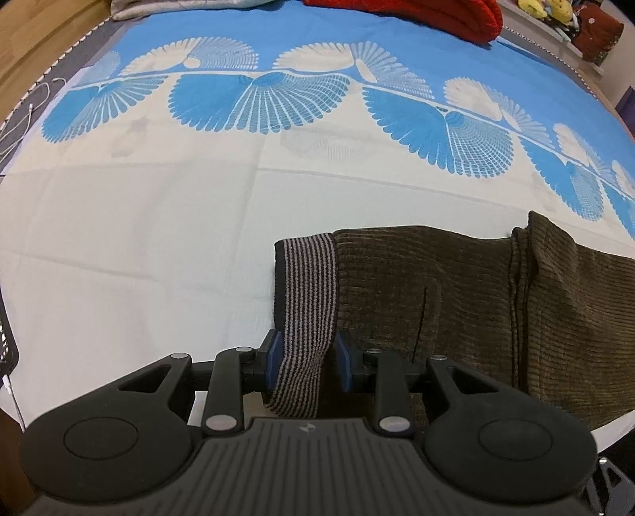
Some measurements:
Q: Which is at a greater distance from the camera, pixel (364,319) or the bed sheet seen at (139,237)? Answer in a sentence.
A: The bed sheet seen at (139,237) is more distant.
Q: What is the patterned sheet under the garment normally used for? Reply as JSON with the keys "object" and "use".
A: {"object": "bed sheet", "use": "covering a mattress to sleep on"}
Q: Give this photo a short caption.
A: Gripper at a folded brown garment
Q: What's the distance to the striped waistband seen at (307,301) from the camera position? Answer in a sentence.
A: Its depth is about 0.209m.
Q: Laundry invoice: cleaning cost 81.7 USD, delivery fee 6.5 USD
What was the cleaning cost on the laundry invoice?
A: 81.7 USD
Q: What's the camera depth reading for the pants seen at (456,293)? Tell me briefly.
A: About 0.247m.
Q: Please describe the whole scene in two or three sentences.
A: A black gripper with blue fingertips reaches toward a folded dark brown ribbed garment with a striped band at one end. The garment lies on a white sheet with a blue area and blue and white fan-like patterns. Part of a red cloth and some other items can be seen at the far edge.
